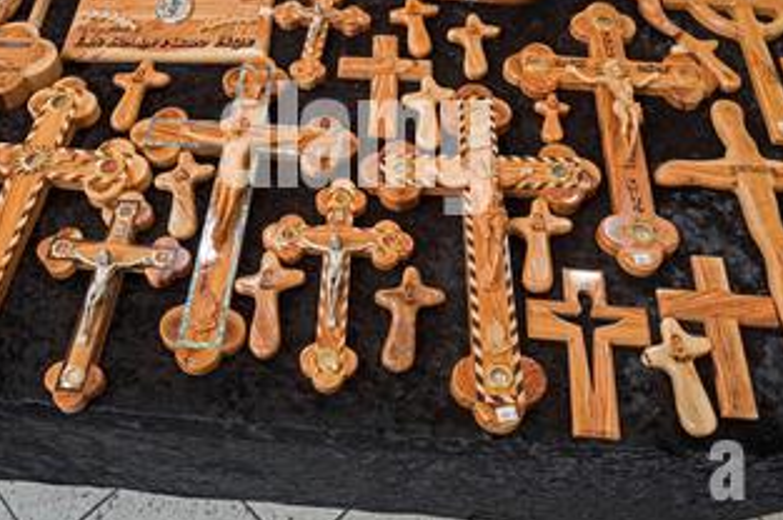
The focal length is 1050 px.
Along the camera's viewing axis, the wooden nativity plaque is 37.5 inches out.
A string stretched from the carved wooden crucifix seen at 8,228 to the wooden nativity plaque seen at 173,16 would measure 10.3 inches.
By my estimate, the carved wooden crucifix seen at 8,228 is 31.4 inches from the camera.
The camera sees pixel 163,373 at a depth of 29.4 inches.
From the lens, pixel 231,268 is about 30.8 inches away.
Pixel 31,251 appears at a camera distance of 31.8 inches.
Straight-line distance, pixel 31,251 to pixel 356,116: 11.2 inches.
